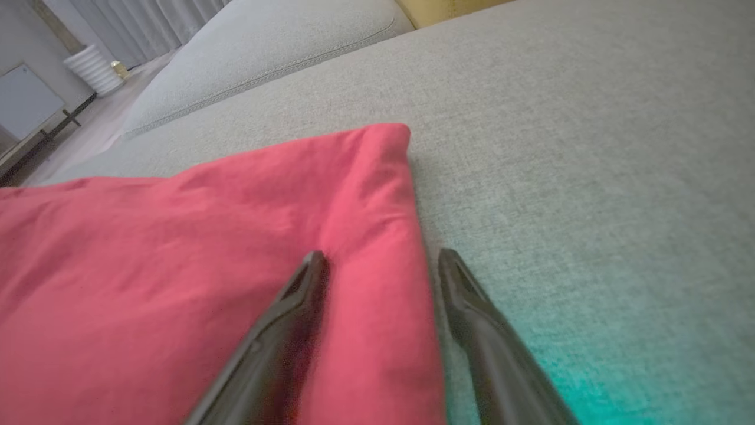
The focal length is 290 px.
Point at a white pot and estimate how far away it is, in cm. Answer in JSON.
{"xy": [87, 64], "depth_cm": 240.6}
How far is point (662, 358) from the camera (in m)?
0.070
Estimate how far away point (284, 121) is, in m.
0.193
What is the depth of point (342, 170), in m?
0.118
